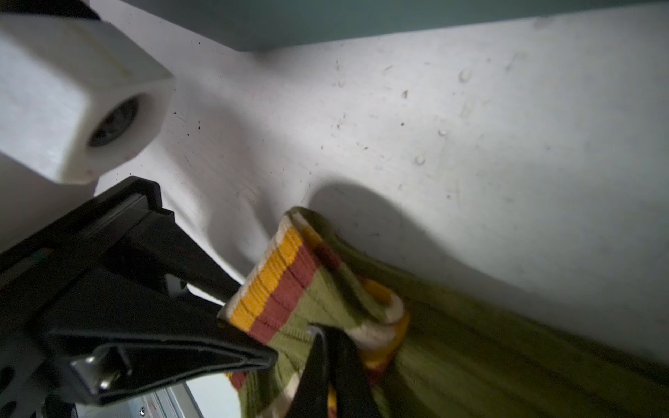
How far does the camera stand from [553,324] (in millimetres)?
66

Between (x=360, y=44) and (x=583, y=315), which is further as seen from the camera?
(x=360, y=44)

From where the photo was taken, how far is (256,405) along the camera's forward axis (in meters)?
0.108

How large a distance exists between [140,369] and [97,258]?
5.3 centimetres

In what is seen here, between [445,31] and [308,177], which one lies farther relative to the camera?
[308,177]

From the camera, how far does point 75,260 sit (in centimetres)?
8.9

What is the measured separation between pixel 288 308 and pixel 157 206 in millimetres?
103

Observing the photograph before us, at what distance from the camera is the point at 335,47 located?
0.322 feet

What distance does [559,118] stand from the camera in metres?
0.061

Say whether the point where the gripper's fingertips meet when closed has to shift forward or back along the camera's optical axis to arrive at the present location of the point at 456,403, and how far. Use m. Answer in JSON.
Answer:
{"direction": "back", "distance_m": 0.021}

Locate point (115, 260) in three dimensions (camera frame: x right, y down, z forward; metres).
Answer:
(-0.095, 0.023, 0.102)

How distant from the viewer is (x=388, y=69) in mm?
85

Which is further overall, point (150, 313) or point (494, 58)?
point (150, 313)

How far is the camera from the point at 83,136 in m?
0.061

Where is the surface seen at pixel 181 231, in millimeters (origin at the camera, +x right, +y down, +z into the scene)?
(-77, 12, 118)

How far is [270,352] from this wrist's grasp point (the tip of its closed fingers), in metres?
0.028

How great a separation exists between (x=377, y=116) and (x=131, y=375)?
150 millimetres

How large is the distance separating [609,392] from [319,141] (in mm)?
115

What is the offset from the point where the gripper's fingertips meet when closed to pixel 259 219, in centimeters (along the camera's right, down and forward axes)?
(-4.2, -4.3, 4.4)

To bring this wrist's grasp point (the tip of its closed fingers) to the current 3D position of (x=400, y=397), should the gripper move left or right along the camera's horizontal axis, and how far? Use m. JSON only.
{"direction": "right", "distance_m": 0.025}

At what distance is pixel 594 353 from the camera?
0.205 feet

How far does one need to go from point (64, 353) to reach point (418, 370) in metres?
0.117

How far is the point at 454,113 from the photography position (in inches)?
2.93

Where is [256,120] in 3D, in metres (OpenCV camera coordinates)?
(-0.044, -0.045, 0.133)
